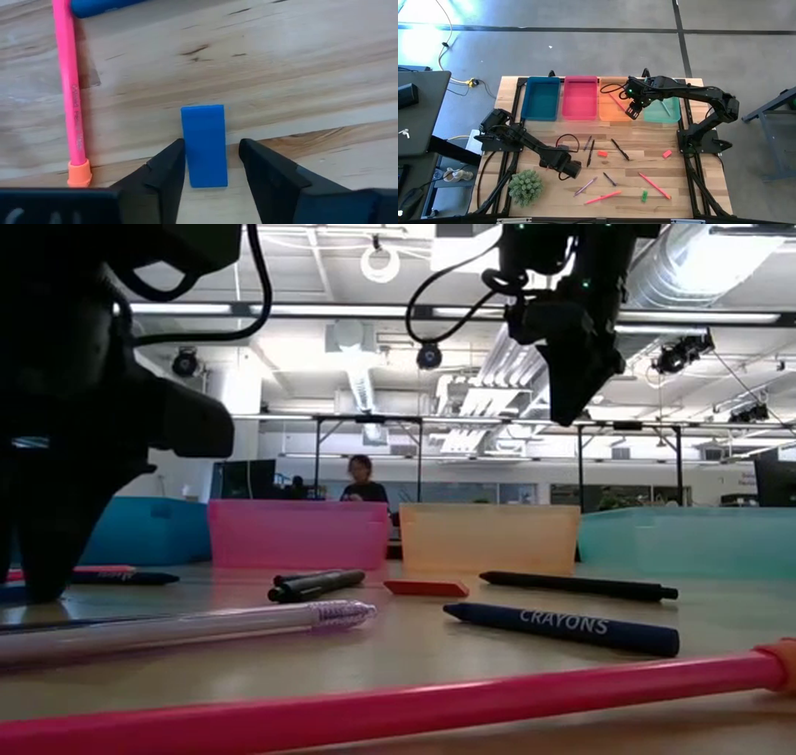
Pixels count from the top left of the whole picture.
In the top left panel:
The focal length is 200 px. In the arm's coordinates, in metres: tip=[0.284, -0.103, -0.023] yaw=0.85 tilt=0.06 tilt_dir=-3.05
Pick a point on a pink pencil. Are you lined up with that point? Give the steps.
Pink pencil: pixel (70, 93)
Going straight down, the gripper lands at: (219, 148)
Error right in the image ≈ -0.069 m
Error up in the image ≈ 0.033 m
Image right, in the arm's axes = (cos(yaw), sin(yaw)) = (cos(0.85), sin(0.85)) = (0.660, 0.751)
Image up, in the arm's axes = (-sin(yaw), cos(yaw)) = (-0.751, 0.660)
Move = error right · image right + error up · image up = -0.069 · (0.660, 0.751) + 0.033 · (-0.751, 0.660) = (-0.070, -0.030) m
Target = tip + move = (0.284, -0.103) + (-0.070, -0.030) = (0.214, -0.133) m
Length of the move = √((-0.070)² + (-0.030)²) = 0.076 m
Lined up (within 0.02 m)? 0.076 ≥ 0.02, so no
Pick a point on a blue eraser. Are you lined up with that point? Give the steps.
Blue eraser: pixel (204, 146)
Going straight down, the gripper lands at: (219, 148)
Error right in the image ≈ -0.007 m
Error up in the image ≈ 0.008 m
Image right, in the arm's axes = (cos(yaw), sin(yaw)) = (cos(0.85), sin(0.85)) = (0.660, 0.751)
Image up, in the arm's axes = (-sin(yaw), cos(yaw)) = (-0.751, 0.660)
Move = error right · image right + error up · image up = -0.007 · (0.660, 0.751) + 0.008 · (-0.751, 0.660) = (-0.011, 0.000) m
Target = tip + move = (0.284, -0.103) + (-0.011, 0.000) = (0.273, -0.103) m
Length of the move = √((-0.011)² + 0.000²) = 0.011 m
Lined up (within 0.02 m)? 0.011 < 0.02, so yes
